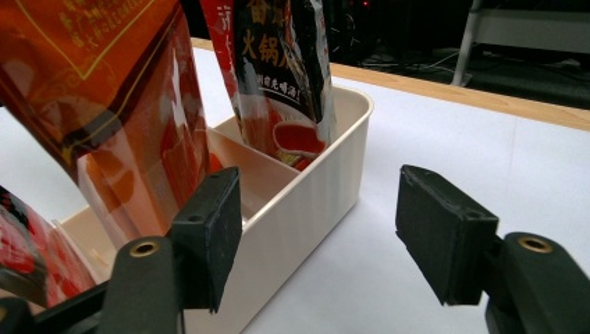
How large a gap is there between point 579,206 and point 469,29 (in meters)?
1.480

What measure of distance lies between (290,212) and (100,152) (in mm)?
99

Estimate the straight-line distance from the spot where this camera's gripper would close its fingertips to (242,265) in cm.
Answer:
6.6

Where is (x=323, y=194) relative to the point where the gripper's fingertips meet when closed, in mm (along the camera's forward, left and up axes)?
(79, -9, -11)

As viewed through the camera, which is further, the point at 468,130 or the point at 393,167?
the point at 468,130

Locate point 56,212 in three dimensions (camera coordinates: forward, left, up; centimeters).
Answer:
(29.6, 23.5, -4.5)

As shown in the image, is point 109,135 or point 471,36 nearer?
point 109,135

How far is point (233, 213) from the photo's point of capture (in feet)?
0.286

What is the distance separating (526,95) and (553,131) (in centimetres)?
152.9

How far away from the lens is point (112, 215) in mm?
92

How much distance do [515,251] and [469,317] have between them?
15.9cm

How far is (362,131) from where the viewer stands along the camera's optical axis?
0.196 m

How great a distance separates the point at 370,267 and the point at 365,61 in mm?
1962

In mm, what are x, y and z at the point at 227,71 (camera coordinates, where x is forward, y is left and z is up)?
(250, 55, 79)

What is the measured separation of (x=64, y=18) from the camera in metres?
0.076

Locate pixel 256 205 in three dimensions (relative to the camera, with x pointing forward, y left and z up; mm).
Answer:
(261, 33, -33)

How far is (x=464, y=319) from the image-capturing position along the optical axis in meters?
0.185

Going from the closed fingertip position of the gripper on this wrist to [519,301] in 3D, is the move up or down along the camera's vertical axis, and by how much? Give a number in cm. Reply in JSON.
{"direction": "down", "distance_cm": 1.8}

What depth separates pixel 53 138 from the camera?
6.8cm

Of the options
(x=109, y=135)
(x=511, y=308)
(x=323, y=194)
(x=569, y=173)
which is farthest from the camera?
(x=569, y=173)

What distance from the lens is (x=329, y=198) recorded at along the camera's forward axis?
7.95 inches

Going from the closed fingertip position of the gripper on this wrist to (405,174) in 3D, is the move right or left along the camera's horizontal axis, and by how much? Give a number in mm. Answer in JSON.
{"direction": "right", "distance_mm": 26}

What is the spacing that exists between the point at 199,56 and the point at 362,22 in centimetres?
163.9

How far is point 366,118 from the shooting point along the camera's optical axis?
0.192 metres

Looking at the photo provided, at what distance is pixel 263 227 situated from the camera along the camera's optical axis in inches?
5.88

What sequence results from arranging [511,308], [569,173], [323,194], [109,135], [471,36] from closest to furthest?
[511,308]
[109,135]
[323,194]
[569,173]
[471,36]

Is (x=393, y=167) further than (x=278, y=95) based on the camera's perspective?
Yes
